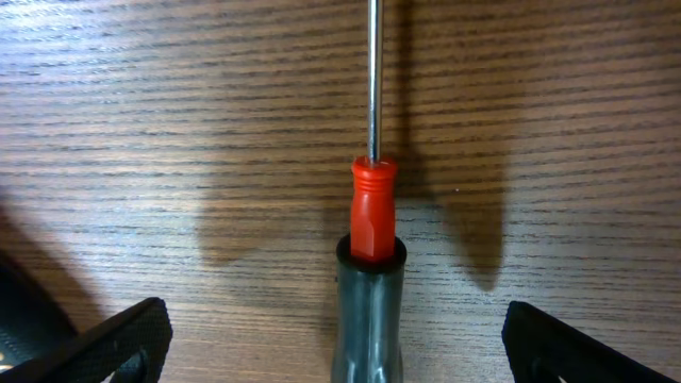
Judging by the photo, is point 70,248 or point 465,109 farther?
point 70,248

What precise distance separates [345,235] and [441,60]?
2.03 inches

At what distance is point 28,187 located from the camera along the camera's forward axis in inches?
3.82

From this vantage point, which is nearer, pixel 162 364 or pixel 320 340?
pixel 162 364

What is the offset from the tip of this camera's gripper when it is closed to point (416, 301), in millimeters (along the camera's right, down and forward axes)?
(25, 0, 14)

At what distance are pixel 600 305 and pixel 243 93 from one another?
12.1cm

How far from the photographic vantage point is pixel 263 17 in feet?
0.240

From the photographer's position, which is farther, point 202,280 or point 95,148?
point 202,280

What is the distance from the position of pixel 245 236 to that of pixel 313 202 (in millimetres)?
24

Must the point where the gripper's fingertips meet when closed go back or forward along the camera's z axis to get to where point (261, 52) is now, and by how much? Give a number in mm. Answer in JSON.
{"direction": "back", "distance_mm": 18}

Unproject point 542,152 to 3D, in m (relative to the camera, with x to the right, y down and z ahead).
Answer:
(0.050, -0.009, 0.084)

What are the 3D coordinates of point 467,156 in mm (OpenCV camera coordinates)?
(32, -8, 85)

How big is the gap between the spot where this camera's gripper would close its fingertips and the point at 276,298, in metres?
0.026

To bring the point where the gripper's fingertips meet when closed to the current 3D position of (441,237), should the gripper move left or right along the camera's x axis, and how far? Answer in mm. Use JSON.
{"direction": "right", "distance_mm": 29}

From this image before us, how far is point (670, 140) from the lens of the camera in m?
0.081

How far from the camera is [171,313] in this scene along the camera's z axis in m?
0.118

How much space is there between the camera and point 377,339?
0.300 ft

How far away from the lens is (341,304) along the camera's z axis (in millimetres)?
91

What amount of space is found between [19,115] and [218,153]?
0.167ft

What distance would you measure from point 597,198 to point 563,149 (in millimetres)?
18

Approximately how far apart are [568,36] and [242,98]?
0.073m

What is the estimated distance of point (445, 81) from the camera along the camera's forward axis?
0.077m

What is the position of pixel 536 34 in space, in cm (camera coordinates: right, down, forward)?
(4.2, -3.3, 7.2)

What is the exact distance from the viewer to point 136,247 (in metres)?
0.105

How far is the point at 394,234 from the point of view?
0.083 m
